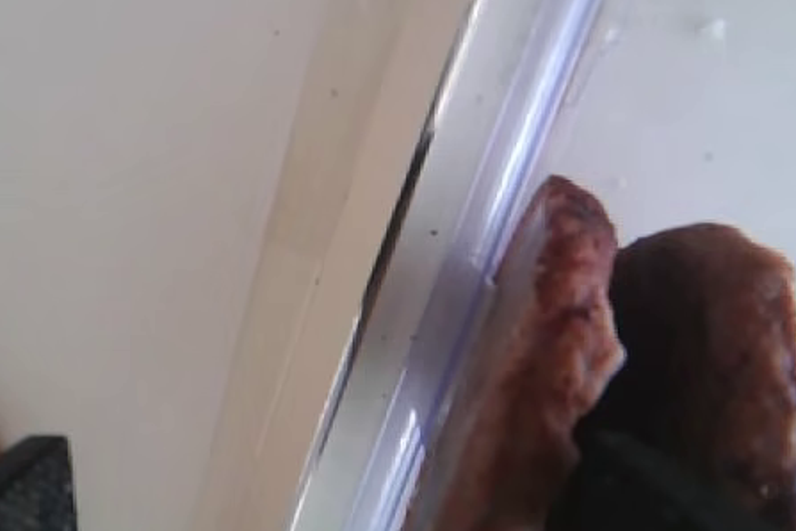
Input: If the end effector should aim straight at the greyish-brown grainy meat patty at pixel (713, 387), what in-plane move is needed in centimetres? No need to be exact.
Output: 6 cm to the right, then 1 cm up
